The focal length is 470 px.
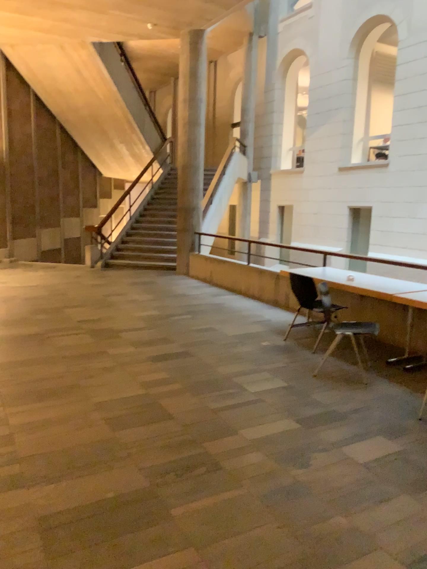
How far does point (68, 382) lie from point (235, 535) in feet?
7.27

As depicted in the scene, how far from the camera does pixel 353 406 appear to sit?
3645 mm

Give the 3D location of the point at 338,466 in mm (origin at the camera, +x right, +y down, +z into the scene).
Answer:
(741, 1103, 2797)

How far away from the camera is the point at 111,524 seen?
88.5 inches

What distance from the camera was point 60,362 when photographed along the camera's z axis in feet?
14.4

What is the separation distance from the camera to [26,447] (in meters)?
2.92

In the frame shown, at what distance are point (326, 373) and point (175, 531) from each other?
247cm

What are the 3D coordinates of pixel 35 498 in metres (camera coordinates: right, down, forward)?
(-0.93, 1.12, 2.43)

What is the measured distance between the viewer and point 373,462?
9.36 ft

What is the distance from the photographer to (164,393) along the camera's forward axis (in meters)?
3.79

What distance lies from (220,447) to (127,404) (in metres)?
0.92

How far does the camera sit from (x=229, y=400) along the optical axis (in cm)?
371

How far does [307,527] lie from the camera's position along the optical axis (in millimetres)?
2275

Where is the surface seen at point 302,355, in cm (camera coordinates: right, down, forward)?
(91, 75, 482)

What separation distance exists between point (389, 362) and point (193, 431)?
7.89 feet

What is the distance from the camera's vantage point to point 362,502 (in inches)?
97.4
